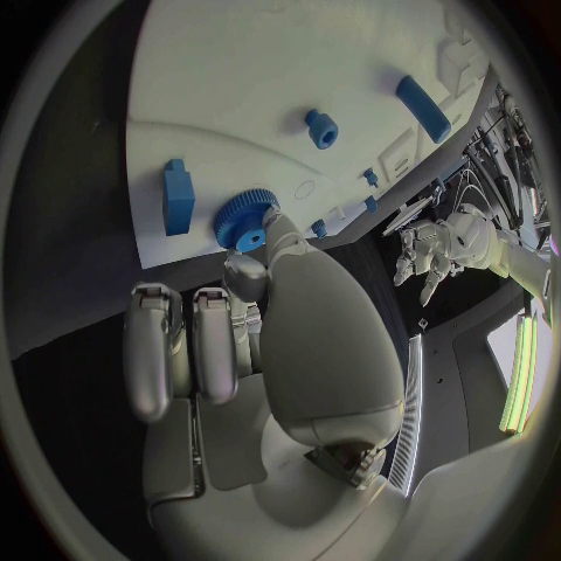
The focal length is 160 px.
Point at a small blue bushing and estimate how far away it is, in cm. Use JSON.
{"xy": [320, 127], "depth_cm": 6.0}
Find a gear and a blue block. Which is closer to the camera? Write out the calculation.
Gear: at (243, 217), depth ≈ 11.9 cm
Blue block: at (178, 194), depth ≈ 5.7 cm
Depths: 5.7 < 11.9
Closer to the camera: blue block
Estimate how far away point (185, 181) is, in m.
0.061
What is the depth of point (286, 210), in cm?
16.7
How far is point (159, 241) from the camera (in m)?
0.105
